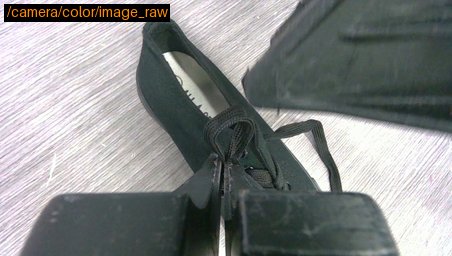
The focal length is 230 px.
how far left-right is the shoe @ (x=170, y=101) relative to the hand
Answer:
Probably 34 mm to the left.
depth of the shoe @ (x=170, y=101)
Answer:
It's 157 mm away.
